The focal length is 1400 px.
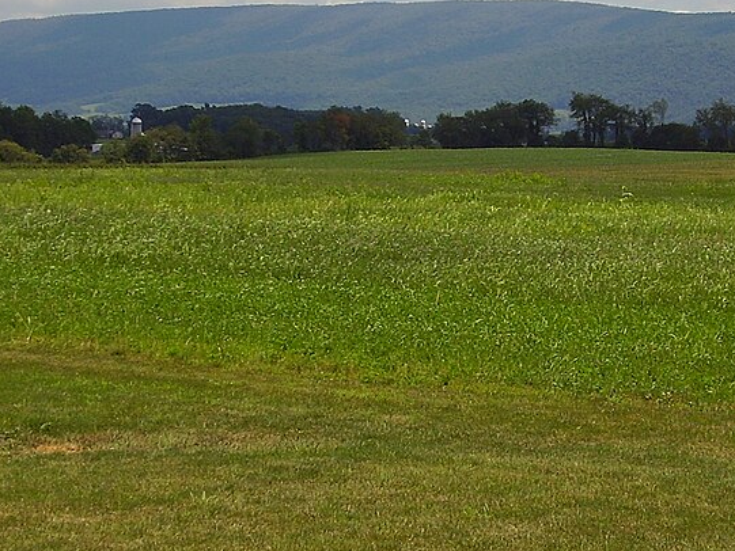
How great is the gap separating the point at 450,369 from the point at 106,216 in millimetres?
23300

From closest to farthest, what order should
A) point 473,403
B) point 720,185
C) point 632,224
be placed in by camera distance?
1. point 473,403
2. point 632,224
3. point 720,185

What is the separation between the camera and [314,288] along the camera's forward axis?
1194 inches

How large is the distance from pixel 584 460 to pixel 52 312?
1444 cm

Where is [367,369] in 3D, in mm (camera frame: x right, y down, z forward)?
(7, 1594, 23751)

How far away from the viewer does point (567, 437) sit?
18.4 m

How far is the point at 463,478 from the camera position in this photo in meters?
14.8

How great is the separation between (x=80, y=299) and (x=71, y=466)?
14.0 m

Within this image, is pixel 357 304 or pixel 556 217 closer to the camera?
pixel 357 304

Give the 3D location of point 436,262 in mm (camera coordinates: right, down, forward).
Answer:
(1720, -319, 34688)

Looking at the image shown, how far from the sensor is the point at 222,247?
3731cm

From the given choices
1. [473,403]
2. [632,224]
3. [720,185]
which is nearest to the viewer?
[473,403]

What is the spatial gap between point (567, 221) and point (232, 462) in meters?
33.6

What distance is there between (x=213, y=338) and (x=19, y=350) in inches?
132

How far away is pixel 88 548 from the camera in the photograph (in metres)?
11.7

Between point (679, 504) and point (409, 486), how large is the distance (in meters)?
2.75

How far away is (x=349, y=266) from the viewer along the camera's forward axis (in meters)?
34.3

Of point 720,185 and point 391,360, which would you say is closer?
point 391,360

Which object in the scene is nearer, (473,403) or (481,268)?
(473,403)

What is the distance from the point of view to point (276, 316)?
27.3m

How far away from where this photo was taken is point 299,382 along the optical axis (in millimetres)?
22739

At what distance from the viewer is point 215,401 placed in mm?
20220

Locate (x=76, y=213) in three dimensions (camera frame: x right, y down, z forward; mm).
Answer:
(-9090, -1943, 44855)
